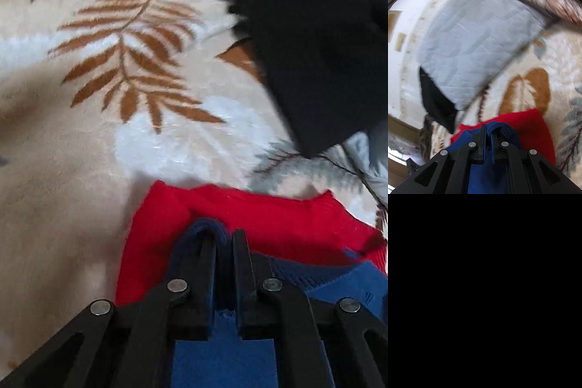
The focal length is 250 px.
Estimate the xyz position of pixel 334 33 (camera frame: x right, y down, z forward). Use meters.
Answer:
(0.125, -0.145, 0.166)

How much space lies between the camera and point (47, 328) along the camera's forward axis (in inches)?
3.28

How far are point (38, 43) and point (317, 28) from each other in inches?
8.90

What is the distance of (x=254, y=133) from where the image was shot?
190 mm

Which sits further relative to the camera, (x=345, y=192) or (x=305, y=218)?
(x=345, y=192)

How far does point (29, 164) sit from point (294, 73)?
22.2cm

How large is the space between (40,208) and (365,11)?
0.944ft

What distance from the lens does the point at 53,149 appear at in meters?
0.10

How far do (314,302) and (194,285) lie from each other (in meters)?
0.04

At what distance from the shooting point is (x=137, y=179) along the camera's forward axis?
12.8cm

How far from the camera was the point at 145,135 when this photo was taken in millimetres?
137

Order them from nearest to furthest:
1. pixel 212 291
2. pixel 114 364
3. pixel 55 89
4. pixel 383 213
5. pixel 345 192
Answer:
pixel 114 364 → pixel 212 291 → pixel 55 89 → pixel 345 192 → pixel 383 213

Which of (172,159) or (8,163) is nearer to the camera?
(8,163)

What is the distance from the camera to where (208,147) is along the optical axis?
161 millimetres

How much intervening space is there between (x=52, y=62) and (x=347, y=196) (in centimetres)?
30.2

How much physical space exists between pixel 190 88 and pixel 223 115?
0.105 feet

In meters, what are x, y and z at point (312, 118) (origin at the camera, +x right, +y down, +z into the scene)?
(0.109, -0.069, 0.206)

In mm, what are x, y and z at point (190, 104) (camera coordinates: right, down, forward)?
(-3, -61, 162)

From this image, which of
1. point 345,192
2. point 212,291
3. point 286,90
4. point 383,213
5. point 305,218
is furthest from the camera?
point 383,213

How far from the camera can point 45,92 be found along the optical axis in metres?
0.10

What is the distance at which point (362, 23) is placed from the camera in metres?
0.15

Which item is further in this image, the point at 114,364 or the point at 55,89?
the point at 55,89

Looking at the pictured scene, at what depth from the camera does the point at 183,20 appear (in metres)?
0.17
